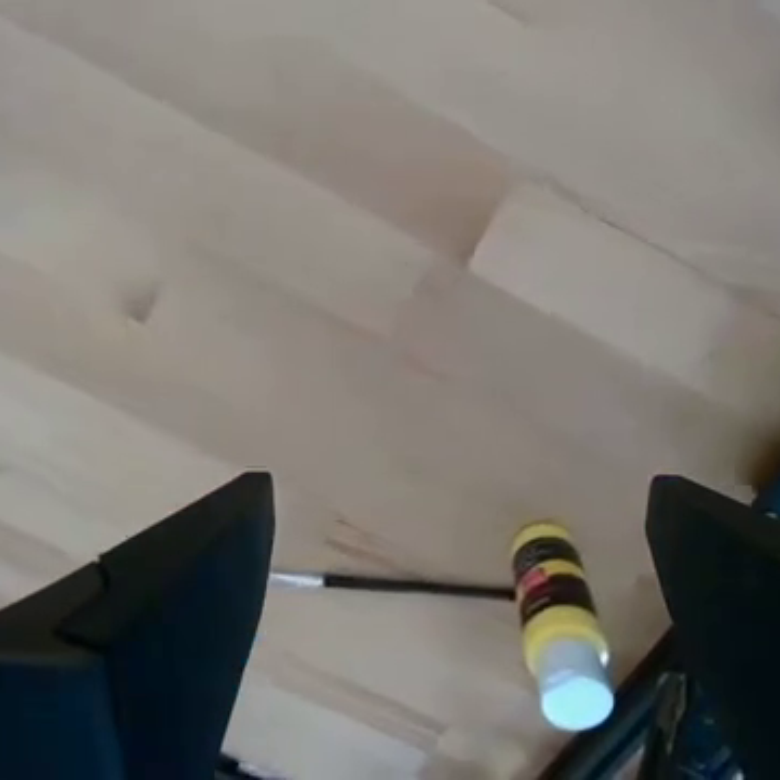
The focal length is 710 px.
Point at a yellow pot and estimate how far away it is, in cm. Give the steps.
Pixel: (555, 625)
Edge pixels: (523, 638), (597, 614)
Apparent size = sqrt((597 - 523)^2 + (638 - 614)^2) = 78 px
Actual size ≈ 3.2 cm
Depth = focal length * actual size / apparent size = 710 * 3.2 / 78 = 29.1 cm
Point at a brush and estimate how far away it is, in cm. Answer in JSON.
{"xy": [386, 583], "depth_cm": 36.6}
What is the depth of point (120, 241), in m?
0.310
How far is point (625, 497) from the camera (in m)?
0.341
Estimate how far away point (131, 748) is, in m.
0.063
